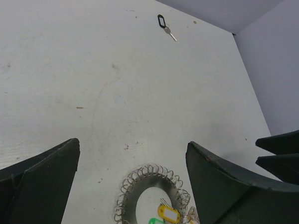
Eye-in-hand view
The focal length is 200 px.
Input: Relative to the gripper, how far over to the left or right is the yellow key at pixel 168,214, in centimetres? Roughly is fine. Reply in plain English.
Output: For the fingers to line up with the yellow key at pixel 168,214, the hand should shift 6 cm right.
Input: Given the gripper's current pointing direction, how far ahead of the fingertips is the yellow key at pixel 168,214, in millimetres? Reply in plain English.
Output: The remaining forward travel before the fingers are even with the yellow key at pixel 168,214 is 17 mm.
